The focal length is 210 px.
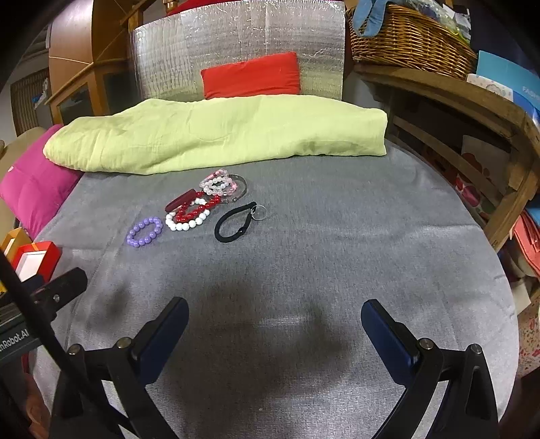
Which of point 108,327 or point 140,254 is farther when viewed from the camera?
point 140,254

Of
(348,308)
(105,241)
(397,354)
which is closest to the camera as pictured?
(397,354)

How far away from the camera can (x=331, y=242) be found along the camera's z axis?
223mm

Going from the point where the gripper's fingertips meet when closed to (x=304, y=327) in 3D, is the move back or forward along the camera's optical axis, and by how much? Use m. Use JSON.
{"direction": "forward", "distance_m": 0.029}

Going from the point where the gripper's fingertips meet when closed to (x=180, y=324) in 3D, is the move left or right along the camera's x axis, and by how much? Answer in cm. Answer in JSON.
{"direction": "left", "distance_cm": 4.9}

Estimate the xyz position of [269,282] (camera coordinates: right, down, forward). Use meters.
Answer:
(-0.004, 0.042, 0.190)

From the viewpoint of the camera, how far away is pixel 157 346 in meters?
0.069

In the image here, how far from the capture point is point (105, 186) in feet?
1.163

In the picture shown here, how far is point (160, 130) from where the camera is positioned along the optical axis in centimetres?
33.3

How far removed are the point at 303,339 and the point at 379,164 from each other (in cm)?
36.7

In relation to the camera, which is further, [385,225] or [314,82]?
[314,82]

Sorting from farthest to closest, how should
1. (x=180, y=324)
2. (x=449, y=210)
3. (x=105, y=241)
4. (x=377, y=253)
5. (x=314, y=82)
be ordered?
(x=314, y=82) → (x=449, y=210) → (x=105, y=241) → (x=377, y=253) → (x=180, y=324)

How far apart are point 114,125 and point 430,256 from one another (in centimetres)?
68.8

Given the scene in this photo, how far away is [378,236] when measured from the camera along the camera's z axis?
8.94 inches

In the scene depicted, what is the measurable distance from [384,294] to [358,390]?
0.310ft

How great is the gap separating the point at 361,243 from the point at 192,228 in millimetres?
203

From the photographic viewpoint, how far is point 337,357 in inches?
5.41

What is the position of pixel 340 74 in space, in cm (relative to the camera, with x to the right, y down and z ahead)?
(28.1, -69.0, 64.1)

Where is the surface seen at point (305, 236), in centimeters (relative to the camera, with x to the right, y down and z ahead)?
(3.5, -0.2, 23.0)

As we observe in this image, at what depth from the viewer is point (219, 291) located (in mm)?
184

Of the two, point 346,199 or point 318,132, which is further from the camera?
point 318,132

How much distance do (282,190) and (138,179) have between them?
1.022ft

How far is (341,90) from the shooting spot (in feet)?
2.280

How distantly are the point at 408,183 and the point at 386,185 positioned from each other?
0.059 m

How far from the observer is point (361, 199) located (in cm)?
27.9

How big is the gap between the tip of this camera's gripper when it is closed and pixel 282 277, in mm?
65

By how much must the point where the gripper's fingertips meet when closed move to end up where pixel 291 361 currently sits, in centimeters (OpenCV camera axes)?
(1.3, 5.8, 0.9)
